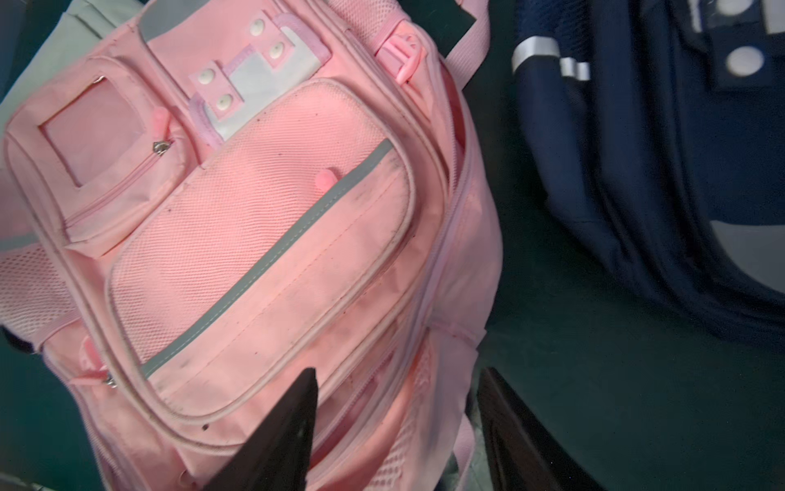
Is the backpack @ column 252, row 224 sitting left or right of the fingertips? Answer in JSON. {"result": "left"}
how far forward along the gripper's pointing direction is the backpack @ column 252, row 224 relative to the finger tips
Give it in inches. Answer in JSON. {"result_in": 3.6}
